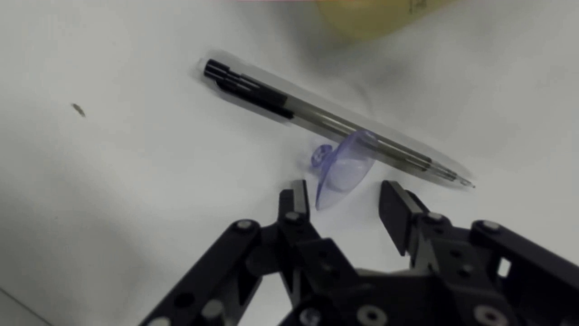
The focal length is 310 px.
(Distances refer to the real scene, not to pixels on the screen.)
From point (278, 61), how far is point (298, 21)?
2.0 cm

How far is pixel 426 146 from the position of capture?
16.1cm

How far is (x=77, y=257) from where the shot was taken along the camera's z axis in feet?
0.583

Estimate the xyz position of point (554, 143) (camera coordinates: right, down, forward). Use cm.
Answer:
(14.2, -1.0, 16.3)

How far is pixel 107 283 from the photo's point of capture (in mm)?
184

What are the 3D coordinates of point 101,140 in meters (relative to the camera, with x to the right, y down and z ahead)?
(-0.093, -0.011, 0.156)

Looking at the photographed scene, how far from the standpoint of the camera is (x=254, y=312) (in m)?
0.194

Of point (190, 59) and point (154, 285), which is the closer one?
point (190, 59)

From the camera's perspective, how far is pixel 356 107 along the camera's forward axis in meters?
0.154

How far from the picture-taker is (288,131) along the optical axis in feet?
0.515

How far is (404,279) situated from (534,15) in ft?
0.459

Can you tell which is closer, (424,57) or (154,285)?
(424,57)

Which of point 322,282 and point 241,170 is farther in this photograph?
point 241,170

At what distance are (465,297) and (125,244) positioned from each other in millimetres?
168

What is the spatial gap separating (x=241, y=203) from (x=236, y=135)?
38 mm

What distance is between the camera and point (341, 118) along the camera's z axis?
0.508 ft

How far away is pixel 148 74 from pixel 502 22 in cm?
16.7

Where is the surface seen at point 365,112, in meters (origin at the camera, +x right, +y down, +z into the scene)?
(0.040, -0.025, 0.155)

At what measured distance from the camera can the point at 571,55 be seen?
148mm

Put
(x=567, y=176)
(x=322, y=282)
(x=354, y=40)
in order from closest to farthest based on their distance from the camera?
(x=322, y=282), (x=354, y=40), (x=567, y=176)

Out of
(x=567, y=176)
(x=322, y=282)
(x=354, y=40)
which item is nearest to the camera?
(x=322, y=282)

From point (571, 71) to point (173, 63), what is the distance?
19.2 centimetres

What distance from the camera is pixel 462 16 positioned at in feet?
0.465
